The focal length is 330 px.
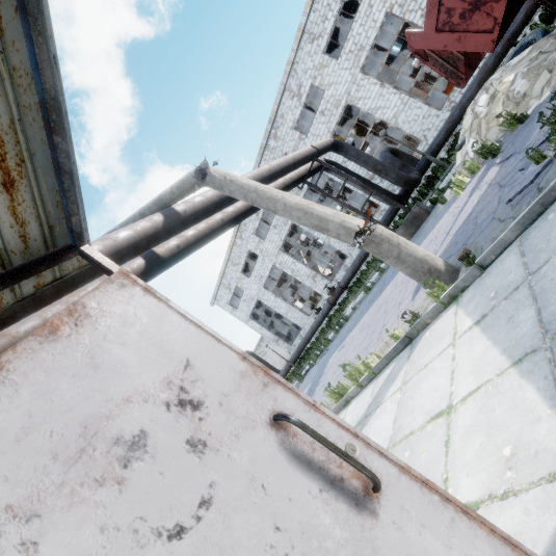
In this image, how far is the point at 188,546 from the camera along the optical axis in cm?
90

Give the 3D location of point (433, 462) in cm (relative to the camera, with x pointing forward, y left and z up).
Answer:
(274, -128, -153)

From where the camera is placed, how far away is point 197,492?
99 centimetres

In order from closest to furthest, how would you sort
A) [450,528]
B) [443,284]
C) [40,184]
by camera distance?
[450,528] → [40,184] → [443,284]

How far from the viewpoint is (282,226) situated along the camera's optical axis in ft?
88.8

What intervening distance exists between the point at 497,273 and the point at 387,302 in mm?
5474

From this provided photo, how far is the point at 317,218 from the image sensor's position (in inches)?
215

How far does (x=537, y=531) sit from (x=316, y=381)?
38.9 ft

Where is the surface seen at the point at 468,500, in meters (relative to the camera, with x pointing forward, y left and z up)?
(2.15, -1.23, -1.44)

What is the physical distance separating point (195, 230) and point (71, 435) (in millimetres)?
7696

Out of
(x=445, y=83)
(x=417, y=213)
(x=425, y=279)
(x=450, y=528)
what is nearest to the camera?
(x=450, y=528)

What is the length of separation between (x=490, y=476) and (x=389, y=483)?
56.7 inches

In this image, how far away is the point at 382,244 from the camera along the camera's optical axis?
516 cm

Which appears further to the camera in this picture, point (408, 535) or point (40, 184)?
point (40, 184)

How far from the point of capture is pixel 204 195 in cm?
782

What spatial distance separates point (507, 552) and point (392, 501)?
0.42m

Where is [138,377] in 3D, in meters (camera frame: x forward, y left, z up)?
(1.16, 0.50, -0.36)

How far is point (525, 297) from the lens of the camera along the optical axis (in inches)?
120

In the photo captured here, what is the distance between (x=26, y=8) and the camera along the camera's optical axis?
1.41 m

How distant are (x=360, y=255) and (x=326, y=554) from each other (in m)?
20.2

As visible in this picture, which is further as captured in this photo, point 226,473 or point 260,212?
point 260,212

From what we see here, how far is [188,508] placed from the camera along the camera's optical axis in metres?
0.96

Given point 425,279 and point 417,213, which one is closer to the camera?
point 425,279
